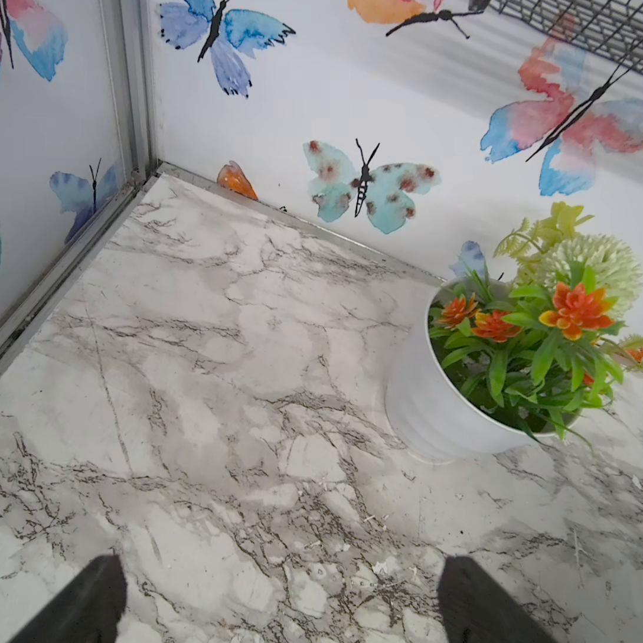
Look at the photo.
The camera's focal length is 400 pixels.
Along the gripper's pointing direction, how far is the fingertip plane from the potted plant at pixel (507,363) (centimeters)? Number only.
16.2
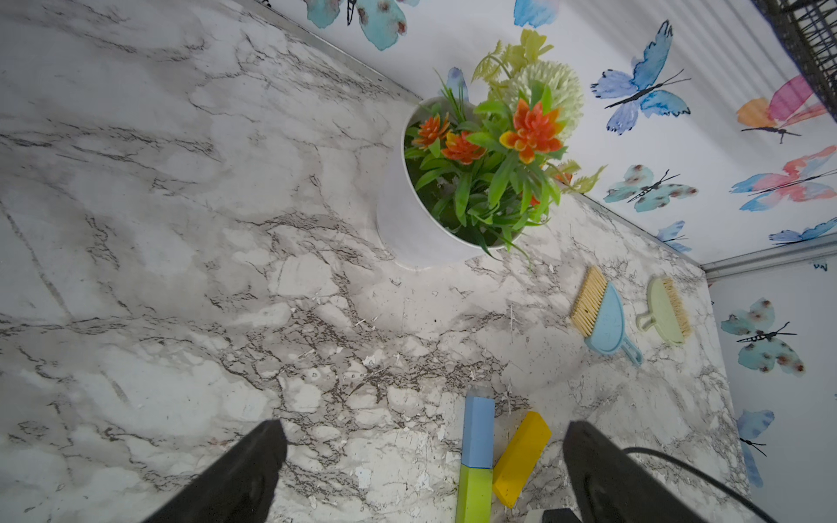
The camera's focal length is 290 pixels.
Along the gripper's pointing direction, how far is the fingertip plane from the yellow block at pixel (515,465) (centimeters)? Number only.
12.5
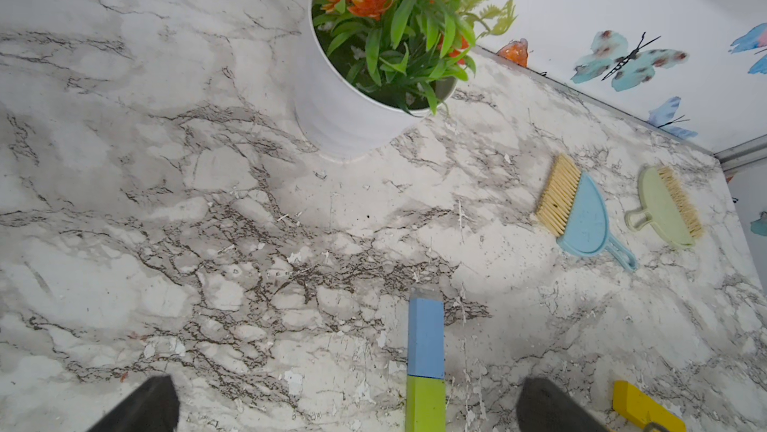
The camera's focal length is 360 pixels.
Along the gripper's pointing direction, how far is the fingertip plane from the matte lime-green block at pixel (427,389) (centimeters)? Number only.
13.4
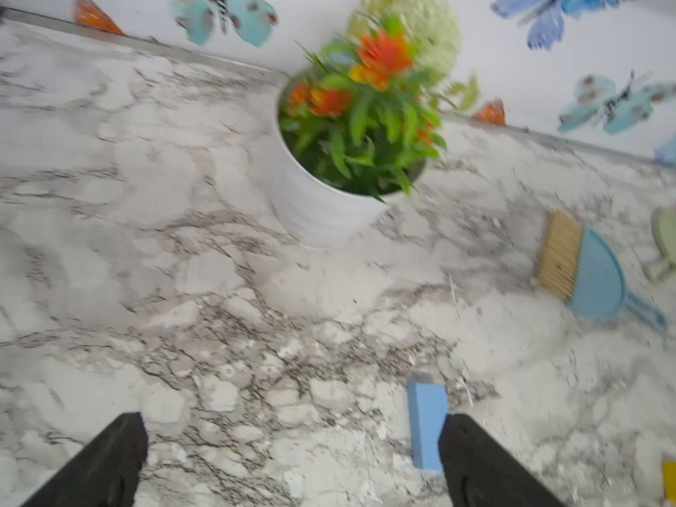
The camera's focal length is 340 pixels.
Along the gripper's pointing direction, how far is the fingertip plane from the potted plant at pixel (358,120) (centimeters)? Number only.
12.6
